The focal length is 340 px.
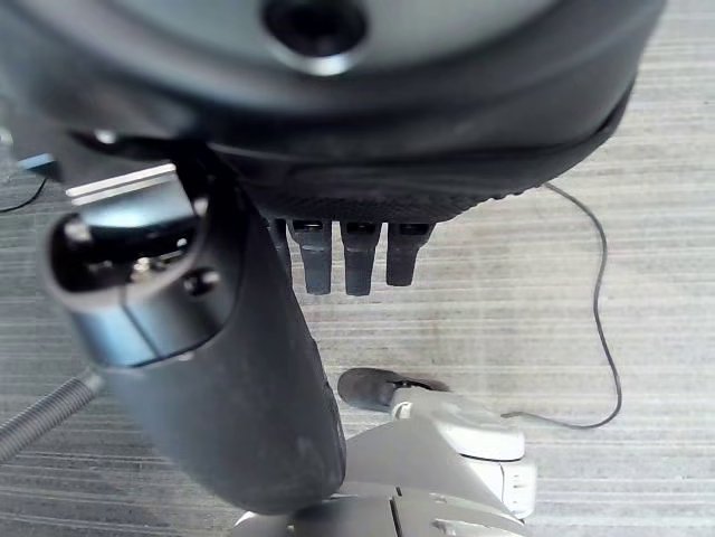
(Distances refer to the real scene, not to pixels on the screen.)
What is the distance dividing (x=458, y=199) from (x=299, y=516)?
13.7cm

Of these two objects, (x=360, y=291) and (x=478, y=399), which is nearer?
(x=360, y=291)

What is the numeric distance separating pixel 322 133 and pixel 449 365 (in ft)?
2.035

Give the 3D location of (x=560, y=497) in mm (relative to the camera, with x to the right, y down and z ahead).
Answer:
(344, 364, 568)

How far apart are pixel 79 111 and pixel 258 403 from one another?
53mm

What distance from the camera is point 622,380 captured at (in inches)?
22.65

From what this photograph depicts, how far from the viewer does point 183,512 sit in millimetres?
656

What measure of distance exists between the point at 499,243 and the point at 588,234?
154mm

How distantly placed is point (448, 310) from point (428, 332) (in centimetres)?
5.6

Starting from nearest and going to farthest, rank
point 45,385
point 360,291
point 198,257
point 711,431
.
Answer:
point 198,257 < point 360,291 < point 711,431 < point 45,385

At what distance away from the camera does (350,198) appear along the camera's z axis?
0.258ft

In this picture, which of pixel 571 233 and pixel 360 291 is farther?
pixel 571 233

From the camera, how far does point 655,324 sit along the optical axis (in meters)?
0.579

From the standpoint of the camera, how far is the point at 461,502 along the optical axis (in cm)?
17.7

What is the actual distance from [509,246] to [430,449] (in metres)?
0.490

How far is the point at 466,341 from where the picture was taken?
2.035 feet

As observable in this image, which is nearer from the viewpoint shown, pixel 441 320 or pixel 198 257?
pixel 198 257

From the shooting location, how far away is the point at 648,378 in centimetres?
57.0

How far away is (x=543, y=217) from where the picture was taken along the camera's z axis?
630 mm

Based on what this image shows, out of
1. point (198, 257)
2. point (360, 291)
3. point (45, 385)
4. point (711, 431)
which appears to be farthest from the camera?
point (45, 385)

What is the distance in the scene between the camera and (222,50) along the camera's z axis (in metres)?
0.041

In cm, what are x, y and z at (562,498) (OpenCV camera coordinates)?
(34.7, 36.5, 56.7)

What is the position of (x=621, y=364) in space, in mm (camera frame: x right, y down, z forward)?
(455, 143, 579)
